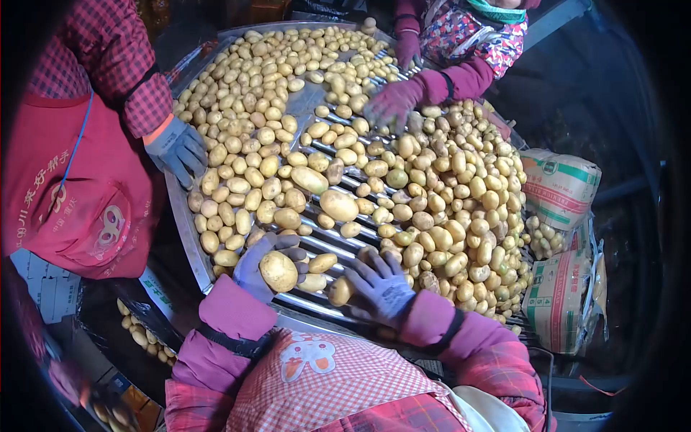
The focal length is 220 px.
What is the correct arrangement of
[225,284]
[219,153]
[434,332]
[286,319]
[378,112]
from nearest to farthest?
[225,284]
[434,332]
[286,319]
[219,153]
[378,112]

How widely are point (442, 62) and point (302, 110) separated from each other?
1.875 feet

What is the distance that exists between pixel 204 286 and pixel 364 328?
344 mm

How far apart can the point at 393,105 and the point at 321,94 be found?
19.5cm

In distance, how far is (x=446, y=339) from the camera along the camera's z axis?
0.953 ft

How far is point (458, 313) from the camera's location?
0.308m

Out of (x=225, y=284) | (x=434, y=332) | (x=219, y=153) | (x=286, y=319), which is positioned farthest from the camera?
(x=219, y=153)

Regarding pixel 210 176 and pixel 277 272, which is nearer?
pixel 277 272

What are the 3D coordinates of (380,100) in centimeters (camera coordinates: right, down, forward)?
(10.5, -28.2, 50.4)

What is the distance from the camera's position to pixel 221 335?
23.7 cm

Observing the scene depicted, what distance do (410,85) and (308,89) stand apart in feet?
0.885

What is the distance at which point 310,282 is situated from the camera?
38.6cm

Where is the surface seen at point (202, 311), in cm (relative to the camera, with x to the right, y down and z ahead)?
(-19.0, 13.8, 24.3)

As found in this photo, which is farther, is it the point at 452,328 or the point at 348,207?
the point at 348,207

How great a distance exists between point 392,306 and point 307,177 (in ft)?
0.936

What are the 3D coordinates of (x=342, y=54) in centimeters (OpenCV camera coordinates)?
(1.3, -52.7, 60.5)

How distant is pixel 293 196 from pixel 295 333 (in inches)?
9.67

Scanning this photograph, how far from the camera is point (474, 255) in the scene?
0.443 metres

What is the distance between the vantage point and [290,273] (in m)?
0.309

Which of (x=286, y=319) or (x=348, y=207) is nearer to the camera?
(x=286, y=319)

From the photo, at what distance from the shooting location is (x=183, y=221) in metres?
0.321

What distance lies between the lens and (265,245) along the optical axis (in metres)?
0.304

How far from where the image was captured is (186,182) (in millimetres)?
357
